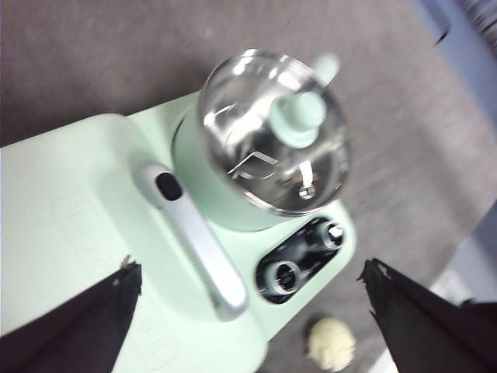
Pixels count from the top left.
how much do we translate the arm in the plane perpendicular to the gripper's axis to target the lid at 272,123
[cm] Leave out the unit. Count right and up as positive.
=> (1.4, 1.8)
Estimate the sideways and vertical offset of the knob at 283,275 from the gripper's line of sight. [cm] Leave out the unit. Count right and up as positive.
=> (2.8, -13.5)
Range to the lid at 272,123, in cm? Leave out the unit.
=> 29.0
